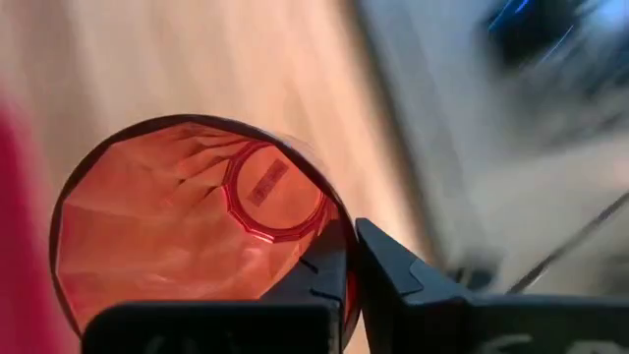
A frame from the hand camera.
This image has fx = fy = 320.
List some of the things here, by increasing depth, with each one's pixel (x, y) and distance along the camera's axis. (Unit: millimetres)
red object: [180, 207], 138 mm
red object: [27, 322], 205 mm

